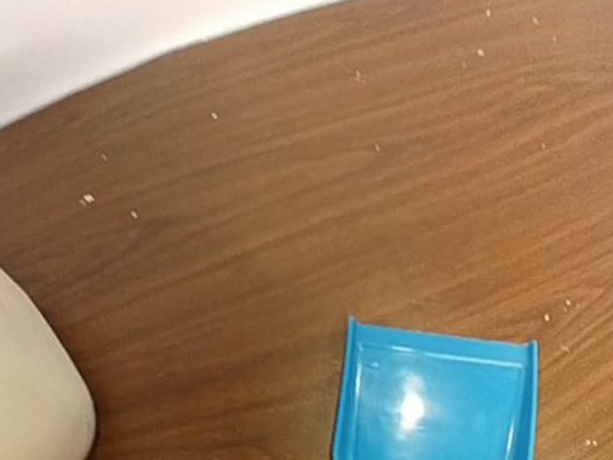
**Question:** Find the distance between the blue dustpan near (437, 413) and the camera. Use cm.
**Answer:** About 27.4 centimetres.

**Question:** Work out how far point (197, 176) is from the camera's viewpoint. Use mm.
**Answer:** About 398 millimetres.

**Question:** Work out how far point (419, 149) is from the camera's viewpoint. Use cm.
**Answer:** About 39.3 centimetres.

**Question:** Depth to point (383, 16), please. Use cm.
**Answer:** About 51.1 centimetres.

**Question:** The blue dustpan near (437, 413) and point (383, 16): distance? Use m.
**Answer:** About 0.428 metres.

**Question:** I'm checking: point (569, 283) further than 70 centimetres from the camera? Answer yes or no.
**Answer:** No.

